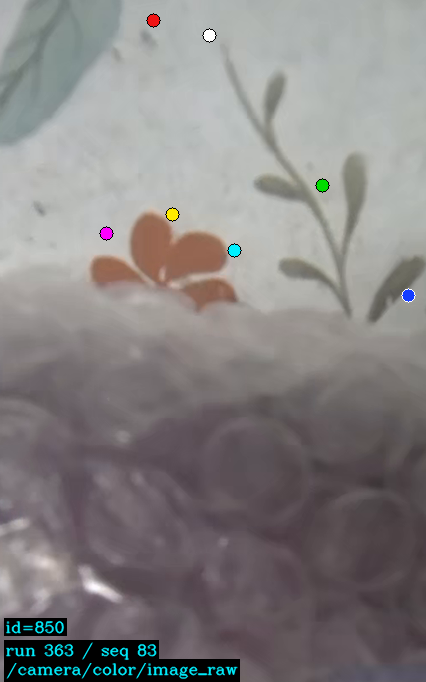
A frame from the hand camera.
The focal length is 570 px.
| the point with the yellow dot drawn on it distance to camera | 9.3 centimeters |
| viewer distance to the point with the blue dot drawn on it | 9.6 centimeters |
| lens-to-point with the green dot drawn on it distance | 9.3 centimeters |
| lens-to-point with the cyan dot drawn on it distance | 9.5 centimeters |
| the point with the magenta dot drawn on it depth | 9.4 centimeters |
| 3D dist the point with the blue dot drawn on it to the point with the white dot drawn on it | 4.1 centimeters |
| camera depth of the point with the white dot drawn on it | 9.0 centimeters |
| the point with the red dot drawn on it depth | 9.0 centimeters |
